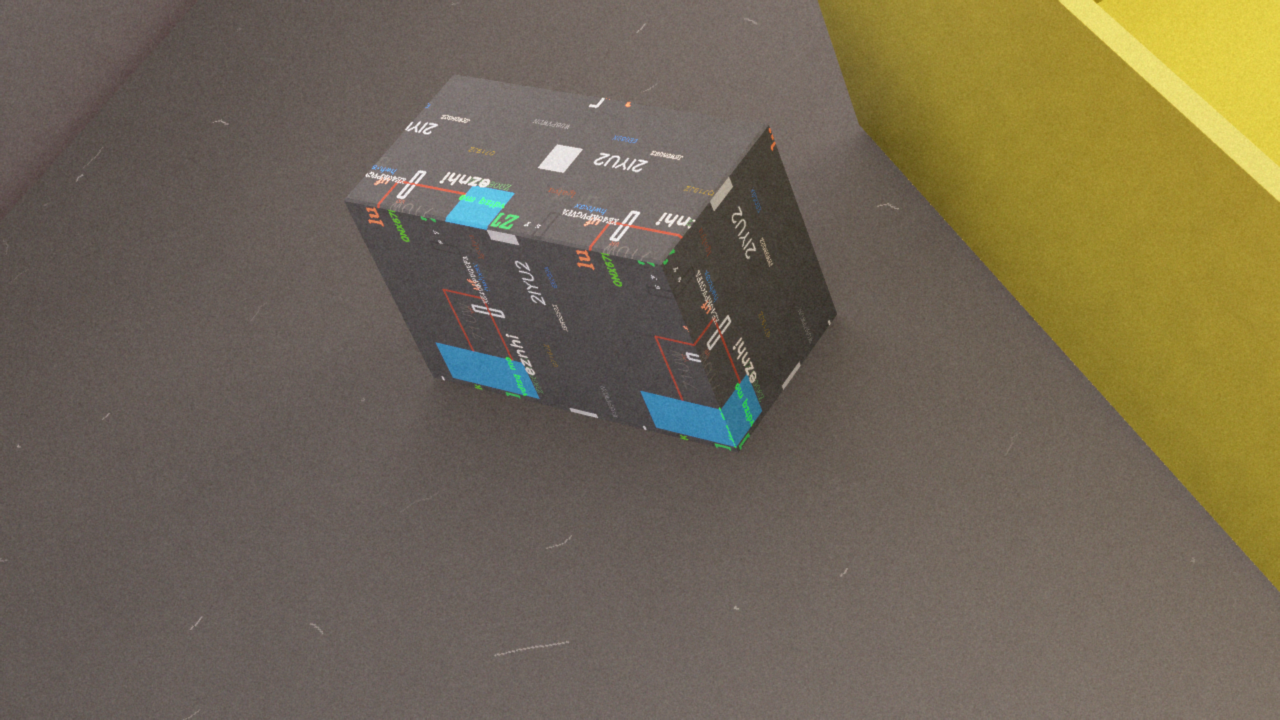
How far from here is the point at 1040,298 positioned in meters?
0.796

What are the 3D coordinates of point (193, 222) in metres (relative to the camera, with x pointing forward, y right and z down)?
(0.994, -0.163, -0.050)

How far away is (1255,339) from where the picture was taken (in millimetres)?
627

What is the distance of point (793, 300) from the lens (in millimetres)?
826

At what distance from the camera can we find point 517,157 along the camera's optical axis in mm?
823

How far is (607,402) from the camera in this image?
2.747 ft

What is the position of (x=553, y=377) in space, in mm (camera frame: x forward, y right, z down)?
(844, -27, 5)

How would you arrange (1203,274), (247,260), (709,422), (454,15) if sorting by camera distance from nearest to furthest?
(1203,274) → (709,422) → (247,260) → (454,15)

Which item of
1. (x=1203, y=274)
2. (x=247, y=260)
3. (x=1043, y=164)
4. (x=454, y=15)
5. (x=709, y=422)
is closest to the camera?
(x=1203, y=274)

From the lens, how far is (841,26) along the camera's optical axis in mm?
862

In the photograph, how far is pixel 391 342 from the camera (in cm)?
90.8

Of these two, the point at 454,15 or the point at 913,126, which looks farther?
the point at 454,15

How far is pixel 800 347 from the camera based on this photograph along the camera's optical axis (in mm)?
834

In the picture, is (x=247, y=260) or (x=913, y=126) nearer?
(x=913, y=126)

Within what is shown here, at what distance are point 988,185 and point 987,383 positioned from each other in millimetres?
60

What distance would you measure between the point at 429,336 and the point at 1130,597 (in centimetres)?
25.2

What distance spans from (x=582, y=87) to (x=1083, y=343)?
267mm

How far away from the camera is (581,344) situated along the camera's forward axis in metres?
0.821

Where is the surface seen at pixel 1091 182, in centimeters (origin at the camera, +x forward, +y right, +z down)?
(68.9, 11.4, -4.5)

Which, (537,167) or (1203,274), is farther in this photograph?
(537,167)

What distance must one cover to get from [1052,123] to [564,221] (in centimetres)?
16.2

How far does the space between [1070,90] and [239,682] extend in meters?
0.314

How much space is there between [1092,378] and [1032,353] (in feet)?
0.093
